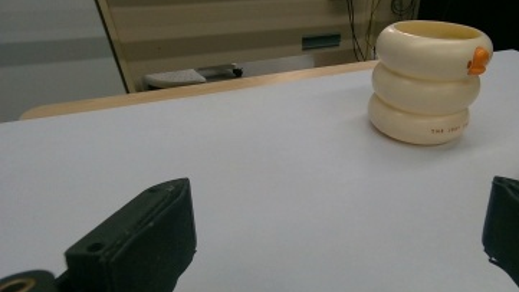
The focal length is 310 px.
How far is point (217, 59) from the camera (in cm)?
140.8
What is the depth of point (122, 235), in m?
0.06
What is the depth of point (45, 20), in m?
1.06
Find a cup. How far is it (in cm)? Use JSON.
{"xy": [426, 81], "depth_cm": 27.3}
